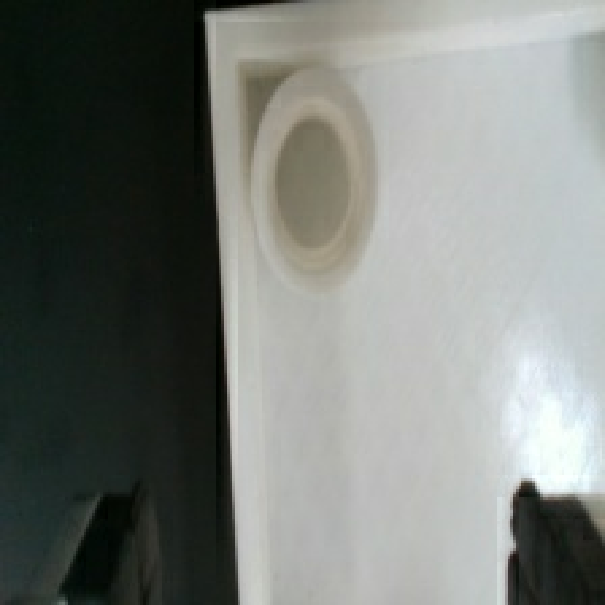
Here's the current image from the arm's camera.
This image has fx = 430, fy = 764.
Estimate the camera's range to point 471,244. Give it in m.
Around 0.142 m.
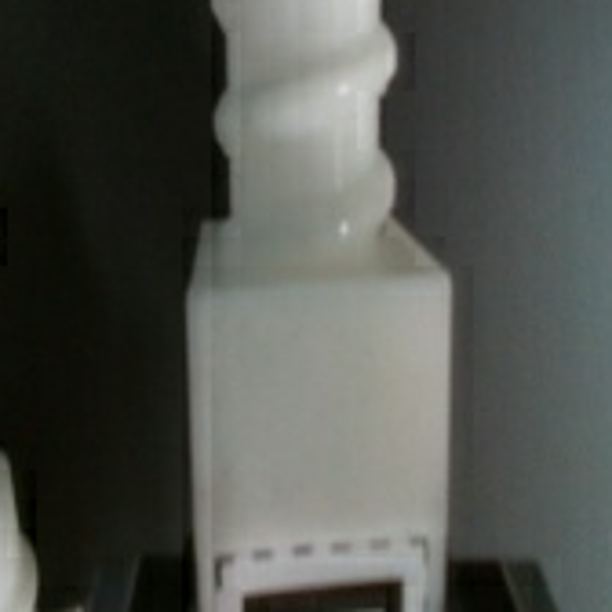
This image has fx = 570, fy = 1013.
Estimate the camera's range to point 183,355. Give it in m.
Around 0.121 m.
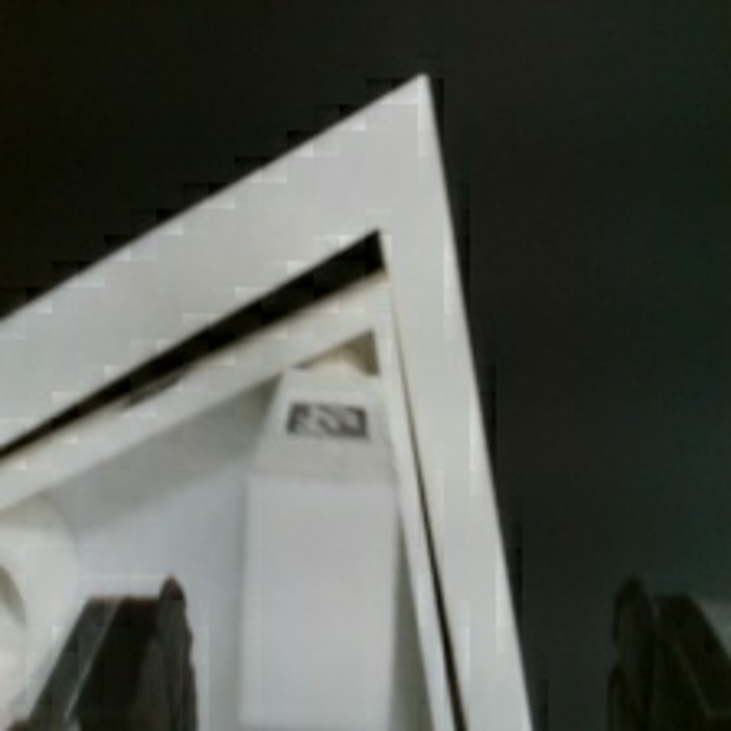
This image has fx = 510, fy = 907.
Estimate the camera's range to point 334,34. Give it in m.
Around 0.175 m.
